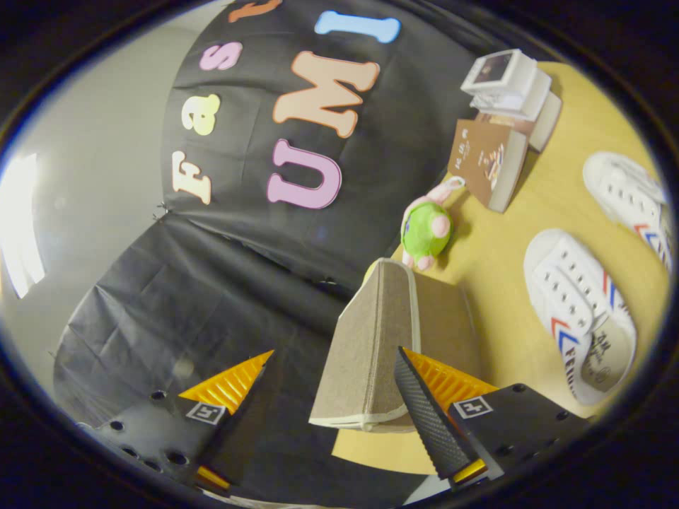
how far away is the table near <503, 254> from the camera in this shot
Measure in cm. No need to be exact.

31 centimeters

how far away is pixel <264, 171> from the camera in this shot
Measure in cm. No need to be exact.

88 centimeters

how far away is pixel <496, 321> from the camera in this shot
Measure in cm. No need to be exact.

27 centimeters

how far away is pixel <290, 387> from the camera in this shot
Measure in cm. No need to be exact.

72 centimeters

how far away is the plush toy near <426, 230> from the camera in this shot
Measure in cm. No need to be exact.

45 centimeters

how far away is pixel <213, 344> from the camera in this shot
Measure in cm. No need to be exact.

75 centimeters

